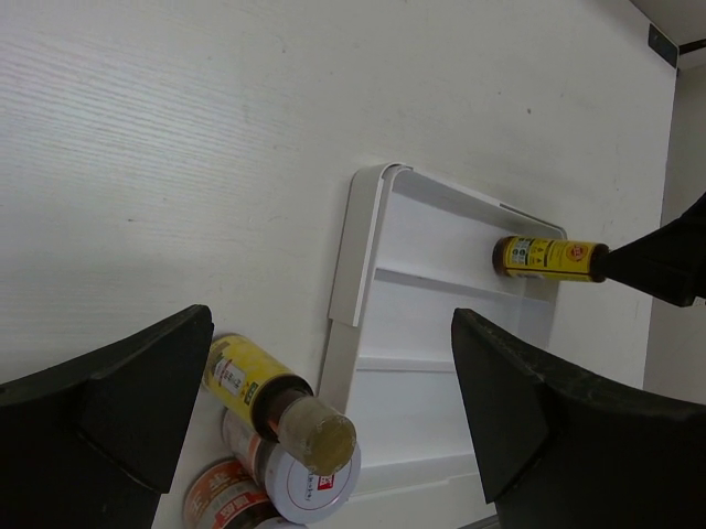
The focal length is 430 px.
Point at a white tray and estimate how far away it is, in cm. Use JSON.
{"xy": [423, 234], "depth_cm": 40.7}
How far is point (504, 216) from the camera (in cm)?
43.9
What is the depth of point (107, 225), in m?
0.27
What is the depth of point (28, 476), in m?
0.07
